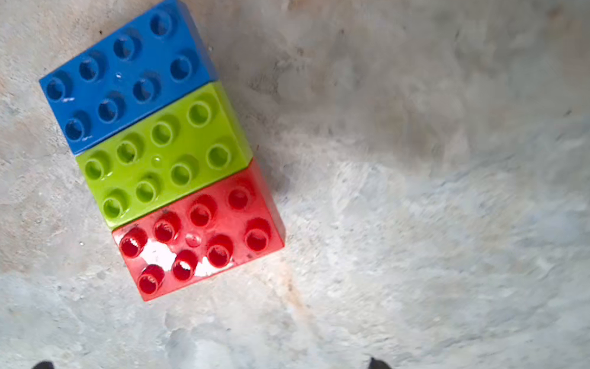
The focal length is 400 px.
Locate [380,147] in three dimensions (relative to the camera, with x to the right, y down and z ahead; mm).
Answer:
(34, -15, 183)

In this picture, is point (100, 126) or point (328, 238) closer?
point (100, 126)

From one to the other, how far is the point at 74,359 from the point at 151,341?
0.051m

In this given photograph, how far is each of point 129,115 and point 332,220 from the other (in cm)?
10.0

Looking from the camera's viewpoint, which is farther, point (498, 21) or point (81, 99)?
point (498, 21)

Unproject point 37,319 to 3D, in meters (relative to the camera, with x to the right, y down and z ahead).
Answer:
(-0.149, 0.073, 0.209)

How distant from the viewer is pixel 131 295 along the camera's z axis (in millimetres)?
203

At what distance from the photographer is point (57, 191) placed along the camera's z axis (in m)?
0.190

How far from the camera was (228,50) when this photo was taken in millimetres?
174

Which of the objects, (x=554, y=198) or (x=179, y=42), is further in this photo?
(x=554, y=198)

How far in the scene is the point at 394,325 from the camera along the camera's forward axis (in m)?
0.203

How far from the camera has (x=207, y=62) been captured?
5.62 inches

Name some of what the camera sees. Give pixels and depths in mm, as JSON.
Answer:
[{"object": "joined lego block", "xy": [161, 148], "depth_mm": 147}]

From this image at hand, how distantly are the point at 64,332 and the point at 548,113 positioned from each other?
25.1 cm

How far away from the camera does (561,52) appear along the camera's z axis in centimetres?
17.3

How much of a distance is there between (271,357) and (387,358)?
54mm

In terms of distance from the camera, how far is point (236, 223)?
0.154 meters

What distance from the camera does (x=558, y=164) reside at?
0.601ft
